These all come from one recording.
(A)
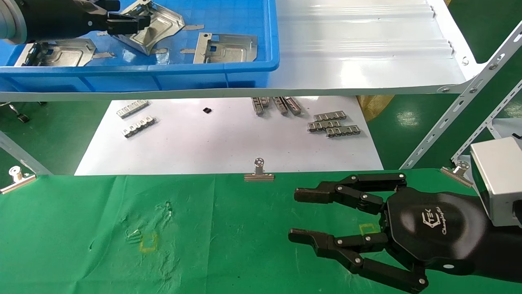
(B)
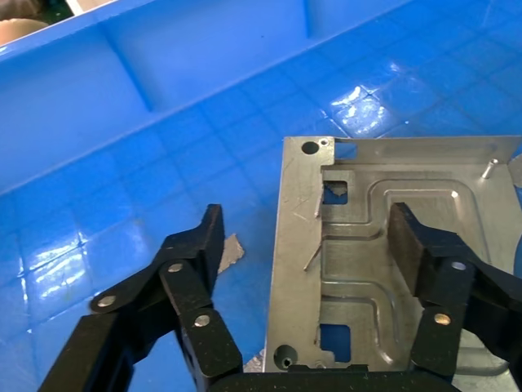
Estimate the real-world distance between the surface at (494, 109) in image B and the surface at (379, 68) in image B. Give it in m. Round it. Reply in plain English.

Estimated: 0.10 metres.

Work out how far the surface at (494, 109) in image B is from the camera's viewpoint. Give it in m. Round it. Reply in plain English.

0.27 metres from the camera.

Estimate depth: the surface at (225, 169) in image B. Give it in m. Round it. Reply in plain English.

I'd estimate 0.28 metres.

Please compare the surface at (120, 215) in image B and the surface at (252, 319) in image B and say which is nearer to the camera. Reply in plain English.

It's the surface at (252, 319) in image B.

